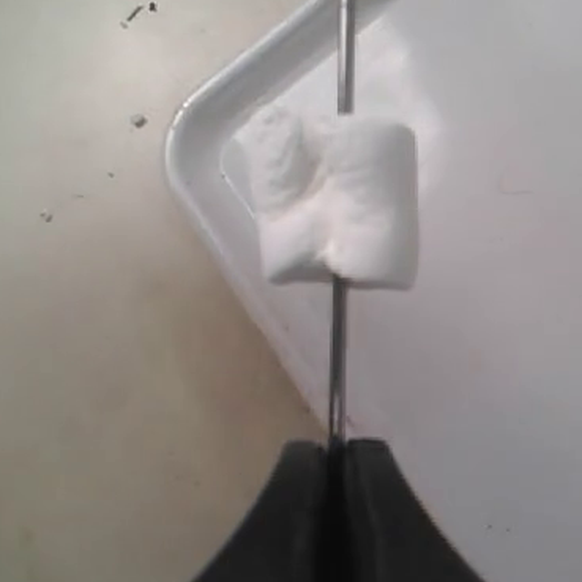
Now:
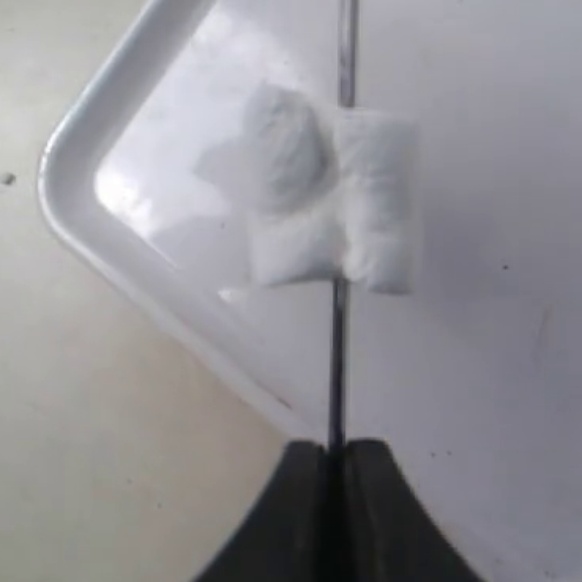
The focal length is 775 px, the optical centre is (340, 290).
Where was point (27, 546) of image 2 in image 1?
[58, 481]
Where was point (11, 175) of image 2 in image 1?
[144, 119]
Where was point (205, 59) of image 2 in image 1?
[364, 57]
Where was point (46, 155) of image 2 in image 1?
[183, 109]
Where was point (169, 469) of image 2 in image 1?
[214, 449]
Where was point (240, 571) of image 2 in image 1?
on the gripper
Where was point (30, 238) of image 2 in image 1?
[144, 185]
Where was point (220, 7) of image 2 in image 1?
[392, 10]
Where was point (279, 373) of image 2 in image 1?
[350, 388]
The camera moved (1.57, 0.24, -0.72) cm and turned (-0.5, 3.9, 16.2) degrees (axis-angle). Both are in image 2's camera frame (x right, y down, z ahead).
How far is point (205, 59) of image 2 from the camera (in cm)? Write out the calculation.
Same point in image 1: (364, 57)
Lens distortion: small
With the camera's turn undone = (364, 57) rotated by (0.5, -3.9, -16.2) degrees = (245, 59)
Shift in x = 245 - 205 = 40 px
Pixels from centre = 245 - 340 = -95 px
Depth = (focal length × move right - pixels from centre × move ahead) / shift = (775 × 1.57 - (-95) × (-0.72)) / 40 = (1216.75 - 68.4) / 40 = 1148.35 / 40 = 28.7 cm
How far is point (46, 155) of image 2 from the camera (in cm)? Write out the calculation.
Same point in image 1: (183, 109)
Lens distortion: small
With the camera's turn undone = (183, 109) rotated by (0.5, -3.9, -16.2) degrees = (81, 158)
Shift in x = 81 - 46 = 35 px
Pixels from centre = 81 - 340 = -259 px
Depth = (focal length × move right - pixels from centre × move ahead) / shift = (775 × 1.57 - (-259) × (-0.72)) / 35 = (1216.75 - 186.48) / 35 = 1030.27 / 35 = 29.4 cm
